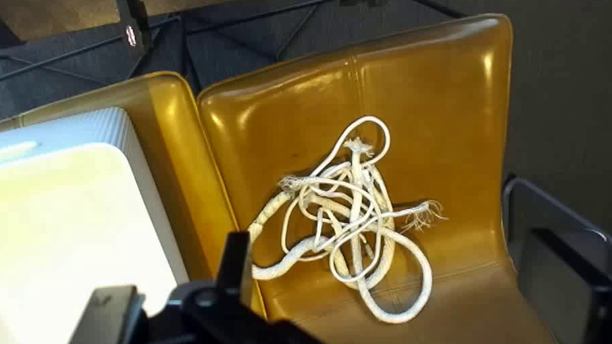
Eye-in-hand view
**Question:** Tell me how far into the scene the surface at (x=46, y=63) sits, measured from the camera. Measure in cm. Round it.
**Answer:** 132 cm

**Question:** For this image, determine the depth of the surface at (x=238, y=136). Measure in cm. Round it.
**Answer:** 67 cm

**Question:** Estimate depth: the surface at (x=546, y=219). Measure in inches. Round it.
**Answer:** 65 in

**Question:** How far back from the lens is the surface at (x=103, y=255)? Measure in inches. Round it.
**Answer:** 28 in

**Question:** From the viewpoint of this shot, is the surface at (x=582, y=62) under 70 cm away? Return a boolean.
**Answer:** false

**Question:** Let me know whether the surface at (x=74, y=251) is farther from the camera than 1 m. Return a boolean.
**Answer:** false

